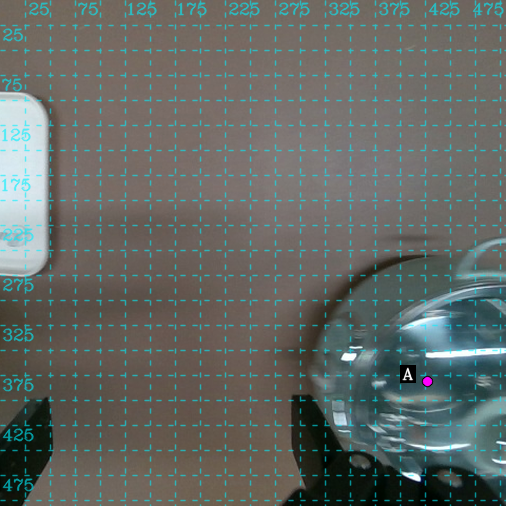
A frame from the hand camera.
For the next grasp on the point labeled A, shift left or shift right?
Right.

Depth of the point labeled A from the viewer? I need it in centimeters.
43.4 cm.

